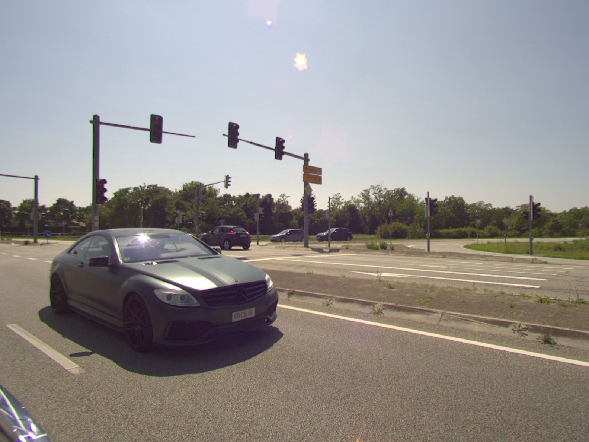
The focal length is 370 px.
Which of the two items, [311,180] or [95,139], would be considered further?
[311,180]

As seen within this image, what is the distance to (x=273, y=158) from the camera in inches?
926

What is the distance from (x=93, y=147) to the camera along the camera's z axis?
1724cm

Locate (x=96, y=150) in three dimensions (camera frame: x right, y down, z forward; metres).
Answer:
(-9.08, -3.14, 17.26)

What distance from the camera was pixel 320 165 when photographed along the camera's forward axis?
2654 centimetres

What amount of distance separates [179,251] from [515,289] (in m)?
6.85

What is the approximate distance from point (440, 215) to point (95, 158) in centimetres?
7063

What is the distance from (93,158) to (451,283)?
16.1 m

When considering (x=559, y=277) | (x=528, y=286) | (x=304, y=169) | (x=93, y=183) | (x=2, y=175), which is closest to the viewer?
(x=528, y=286)

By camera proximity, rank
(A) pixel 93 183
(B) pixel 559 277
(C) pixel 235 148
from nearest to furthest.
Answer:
(B) pixel 559 277 → (A) pixel 93 183 → (C) pixel 235 148

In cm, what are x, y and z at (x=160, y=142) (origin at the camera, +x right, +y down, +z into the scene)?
(-686, -391, 1926)

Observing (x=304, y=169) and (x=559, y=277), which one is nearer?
(x=559, y=277)

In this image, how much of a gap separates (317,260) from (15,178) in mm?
33331

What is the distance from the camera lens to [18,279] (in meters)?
10.4

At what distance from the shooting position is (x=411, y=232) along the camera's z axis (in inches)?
2829

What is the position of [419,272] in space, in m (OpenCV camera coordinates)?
(3.64, 1.43, 10.69)

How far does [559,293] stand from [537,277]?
7.76 ft

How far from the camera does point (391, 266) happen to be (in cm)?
1254

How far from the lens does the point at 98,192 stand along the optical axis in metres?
17.0

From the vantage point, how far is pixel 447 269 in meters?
11.3

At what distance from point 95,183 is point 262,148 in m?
9.65

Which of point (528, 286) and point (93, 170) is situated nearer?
point (528, 286)

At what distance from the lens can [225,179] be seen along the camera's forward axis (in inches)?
1518
